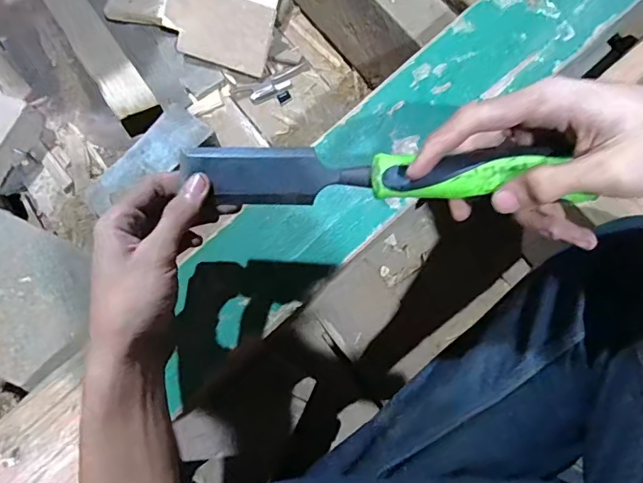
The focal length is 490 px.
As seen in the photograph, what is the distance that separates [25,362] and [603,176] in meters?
0.501

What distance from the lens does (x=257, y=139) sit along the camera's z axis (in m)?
0.623

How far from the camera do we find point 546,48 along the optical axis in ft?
1.395

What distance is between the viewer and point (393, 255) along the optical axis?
0.572 metres

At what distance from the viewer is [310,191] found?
0.307 meters

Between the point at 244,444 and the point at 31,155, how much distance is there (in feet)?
1.476

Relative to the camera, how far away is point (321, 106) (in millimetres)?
632

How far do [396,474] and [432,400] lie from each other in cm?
6.5

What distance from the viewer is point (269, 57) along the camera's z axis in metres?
0.635

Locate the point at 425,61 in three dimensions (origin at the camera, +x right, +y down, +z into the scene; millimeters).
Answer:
(91, -160, 435)

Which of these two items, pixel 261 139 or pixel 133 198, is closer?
pixel 133 198

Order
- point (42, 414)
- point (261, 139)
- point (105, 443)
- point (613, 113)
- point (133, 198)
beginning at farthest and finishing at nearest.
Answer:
1. point (261, 139)
2. point (42, 414)
3. point (133, 198)
4. point (105, 443)
5. point (613, 113)

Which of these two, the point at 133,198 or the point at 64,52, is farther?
the point at 64,52

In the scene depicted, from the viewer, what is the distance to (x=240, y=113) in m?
0.630

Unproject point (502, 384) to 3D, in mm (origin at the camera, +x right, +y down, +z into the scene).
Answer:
(140, 110, 388)

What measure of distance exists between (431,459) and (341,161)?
254 mm

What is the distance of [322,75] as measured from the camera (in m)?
0.644

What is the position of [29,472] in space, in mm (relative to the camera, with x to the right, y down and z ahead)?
(-234, 185, 391)

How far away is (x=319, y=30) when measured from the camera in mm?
652

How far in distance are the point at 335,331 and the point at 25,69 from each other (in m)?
0.550

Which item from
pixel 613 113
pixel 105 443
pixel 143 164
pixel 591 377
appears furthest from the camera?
pixel 143 164

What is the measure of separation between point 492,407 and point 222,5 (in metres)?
0.545

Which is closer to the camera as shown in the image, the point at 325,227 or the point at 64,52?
the point at 325,227
